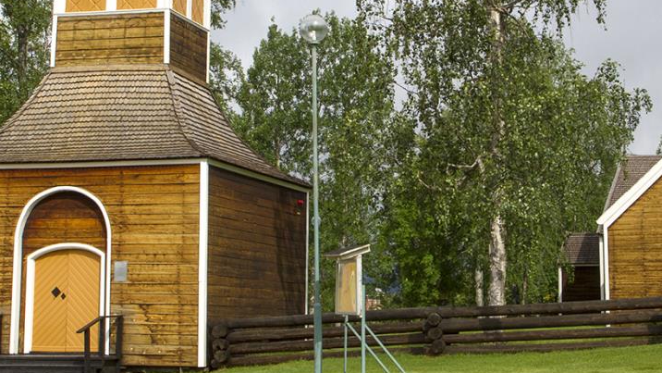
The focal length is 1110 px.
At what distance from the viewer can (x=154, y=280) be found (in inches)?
846

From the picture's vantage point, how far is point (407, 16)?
78.7ft

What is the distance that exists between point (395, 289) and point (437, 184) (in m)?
29.0

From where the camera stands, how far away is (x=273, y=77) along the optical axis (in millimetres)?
45876

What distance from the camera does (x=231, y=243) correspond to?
22.4 metres

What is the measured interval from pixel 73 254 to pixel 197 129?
3.48 m

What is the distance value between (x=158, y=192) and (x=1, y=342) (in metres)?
4.31

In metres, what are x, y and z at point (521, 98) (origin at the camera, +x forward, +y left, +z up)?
(22.23, -3.84, 1.77)

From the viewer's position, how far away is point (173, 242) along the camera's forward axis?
70.2 feet

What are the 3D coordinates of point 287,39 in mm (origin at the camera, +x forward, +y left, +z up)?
(45735, 1768, 6017)

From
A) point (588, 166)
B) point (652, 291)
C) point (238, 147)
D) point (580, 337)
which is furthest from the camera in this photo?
point (588, 166)

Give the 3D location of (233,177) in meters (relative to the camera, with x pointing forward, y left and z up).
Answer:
(22.60, 1.94, 0.19)

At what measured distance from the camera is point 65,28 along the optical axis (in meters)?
24.6

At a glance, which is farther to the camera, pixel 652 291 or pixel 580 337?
pixel 652 291

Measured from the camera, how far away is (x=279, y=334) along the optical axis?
2136 centimetres

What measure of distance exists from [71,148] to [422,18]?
7791 millimetres

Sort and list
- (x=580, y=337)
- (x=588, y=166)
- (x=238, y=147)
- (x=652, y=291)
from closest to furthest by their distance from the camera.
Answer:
(x=580, y=337)
(x=238, y=147)
(x=652, y=291)
(x=588, y=166)

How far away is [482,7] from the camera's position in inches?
927

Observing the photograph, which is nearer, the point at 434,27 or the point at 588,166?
the point at 434,27

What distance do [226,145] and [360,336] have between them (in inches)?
316

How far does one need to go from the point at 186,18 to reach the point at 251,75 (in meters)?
21.3

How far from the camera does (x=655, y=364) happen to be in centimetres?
1681

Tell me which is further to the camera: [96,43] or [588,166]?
[588,166]
